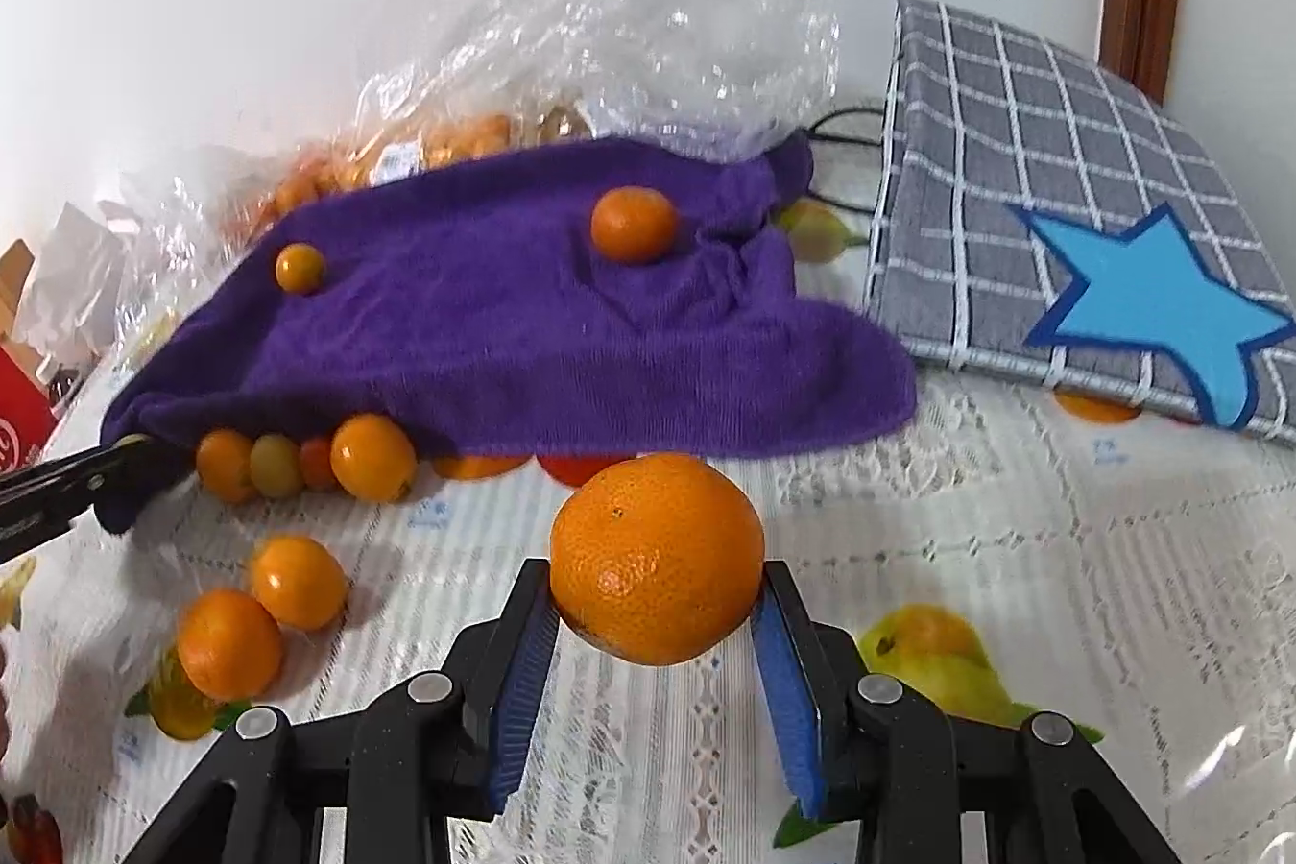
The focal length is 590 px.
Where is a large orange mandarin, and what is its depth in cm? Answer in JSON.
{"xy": [656, 545], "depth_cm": 9.7}
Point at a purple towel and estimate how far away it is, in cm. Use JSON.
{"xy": [469, 316], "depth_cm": 27.1}
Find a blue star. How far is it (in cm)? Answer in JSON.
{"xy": [1141, 290], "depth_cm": 19.1}
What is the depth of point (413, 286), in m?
0.302
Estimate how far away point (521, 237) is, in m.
0.316
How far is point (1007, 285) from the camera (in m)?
0.206
